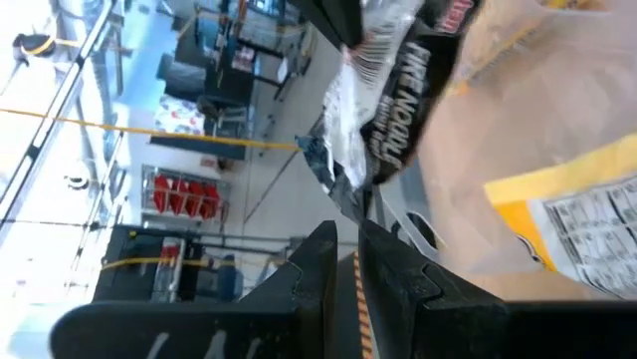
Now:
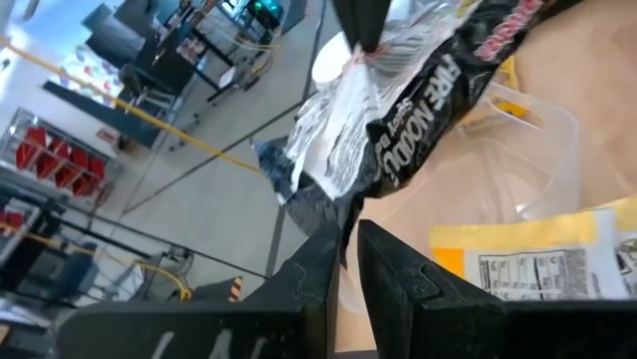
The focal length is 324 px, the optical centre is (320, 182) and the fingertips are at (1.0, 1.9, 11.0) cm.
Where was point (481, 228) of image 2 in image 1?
[538, 175]
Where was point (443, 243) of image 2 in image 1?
[503, 199]
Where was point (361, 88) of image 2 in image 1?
[354, 90]
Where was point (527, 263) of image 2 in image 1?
[601, 199]
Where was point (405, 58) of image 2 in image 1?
[384, 47]
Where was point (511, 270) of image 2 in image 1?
[586, 209]
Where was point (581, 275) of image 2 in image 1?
out of view
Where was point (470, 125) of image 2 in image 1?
[528, 35]
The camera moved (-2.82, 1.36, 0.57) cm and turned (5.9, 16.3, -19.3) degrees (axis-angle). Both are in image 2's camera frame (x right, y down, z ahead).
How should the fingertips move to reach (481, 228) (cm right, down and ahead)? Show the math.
Match in image 1: (538, 175)
Lens distortion: small
With the camera's turn undone = (538, 175) rotated by (-5.9, -16.3, 19.3) degrees = (413, 257)
Parallax in x = 413 − 481 = -68 px
Pixels from centre = 413 − 320 = 93 px
Depth = (focal length × move right − pixels from centre × move ahead) ÷ parallax = (324 × (-2.82) − 93 × 0.57) ÷ (-68) = (-913.68 − 53.01) ÷ (-68) = -966.69 ÷ (-68) = 14.2 cm
Right of the camera = (x − centre x) × depth ÷ focal length = (481 − 320) × 14.2 ÷ 324 = 7.1 cm
Down from the camera = (y − centre y) × depth ÷ focal length = (228 − 182) × 14.2 ÷ 324 = 2.0 cm
From the fingertips = (right, down, depth) − fingertips = (7.1, 2.0, 14.2) − (1.0, 1.9, 11.0) = (6.1, 0.1, 3.2) cm
Between the fingers? no
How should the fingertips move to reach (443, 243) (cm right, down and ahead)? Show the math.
Match in image 1: (503, 199)
Lens distortion: small
With the camera's turn undone = (503, 199) rotated by (-5.9, -16.3, 19.3) degrees = (380, 269)
Parallax in x = 380 − 443 = -63 px
Pixels from centre = 380 − 320 = 60 px
Depth = (focal length × move right − pixels from centre × move ahead) ÷ parallax = (324 × (-2.82) − 60 × 0.57) ÷ (-63) = (-913.68 − 34.2) ÷ (-63) = -947.88 ÷ (-63) = 15.0 cm
Right of the camera = (x − centre x) × depth ÷ focal length = (443 − 320) × 15.0 ÷ 324 = 5.7 cm
Down from the camera = (y − centre y) × depth ÷ focal length = (243 − 182) × 15.0 ÷ 324 = 2.8 cm
From the fingertips = (right, down, depth) − fingertips = (5.7, 2.8, 15.0) − (1.0, 1.9, 11.0) = (4.7, 0.9, 4.0) cm
Between the fingers? no
